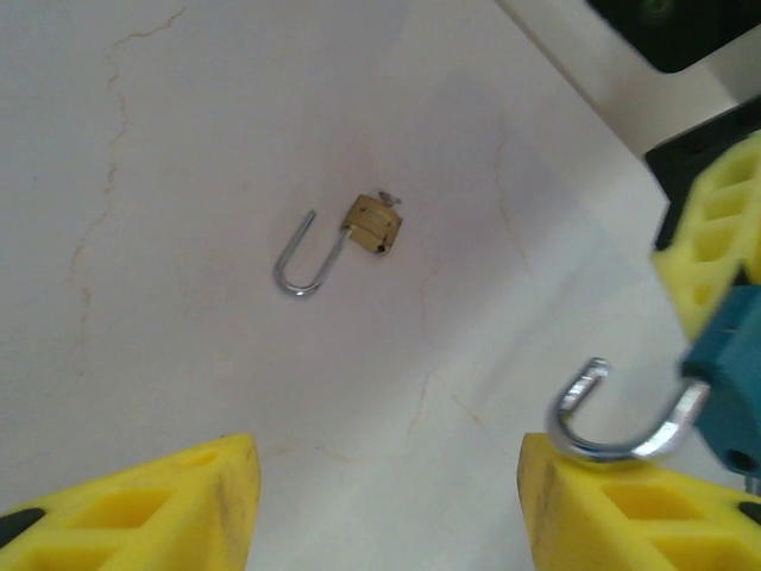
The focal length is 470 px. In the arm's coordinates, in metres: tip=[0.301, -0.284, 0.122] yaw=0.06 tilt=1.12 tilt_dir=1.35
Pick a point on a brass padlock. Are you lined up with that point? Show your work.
Brass padlock: at (371, 223)
Spot straight below the gripper: (247, 524)
Offset right in the picture ~ 0.041 m
Offset up in the picture ~ 0.150 m
Picture right, in the arm's axes = (cos(yaw), sin(yaw)) = (cos(0.06), sin(0.06)) = (0.998, 0.060)
Picture up, in the arm's axes = (-sin(yaw), cos(yaw)) = (-0.060, 0.998)
Move = offset right * picture right + offset up * picture up = 0.041 * (0.998, 0.060) + 0.150 * (-0.060, 0.998) = (0.032, 0.152) m
Target = tip + move = (0.301, -0.284) + (0.032, 0.152) = (0.333, -0.132) m
Distance to move = sqrt(0.032**2 + 0.152**2) = 0.155 m
Lined up (within 0.02 m)? 0.155 >= 0.02, so no
